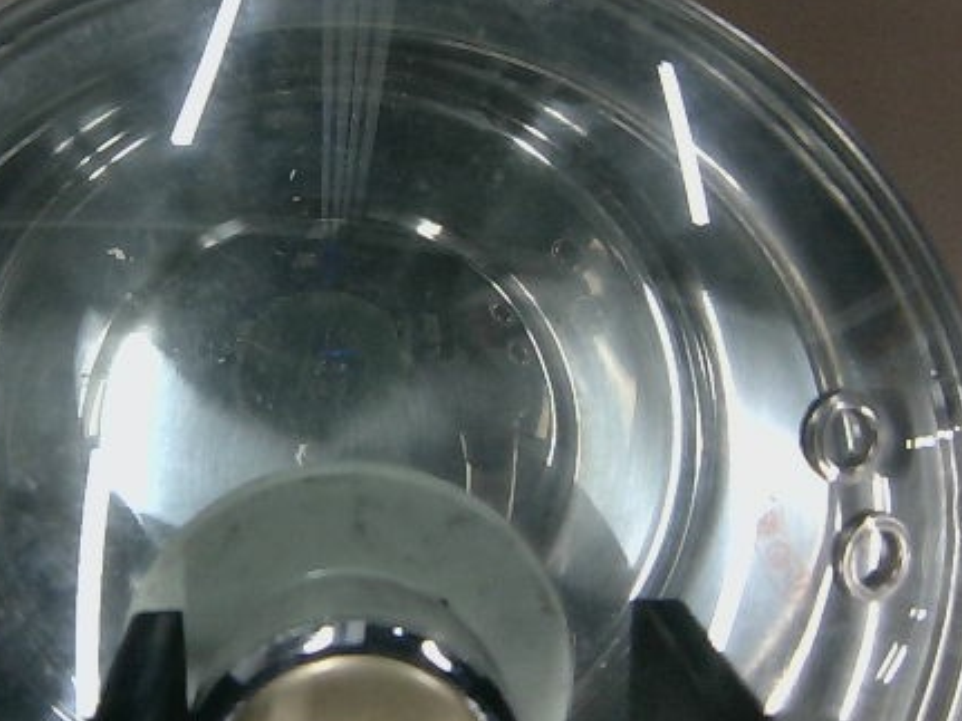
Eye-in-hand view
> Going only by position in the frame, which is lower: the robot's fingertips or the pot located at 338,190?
The robot's fingertips
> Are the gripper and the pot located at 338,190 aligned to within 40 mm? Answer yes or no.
No
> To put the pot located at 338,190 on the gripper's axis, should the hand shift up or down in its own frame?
Up
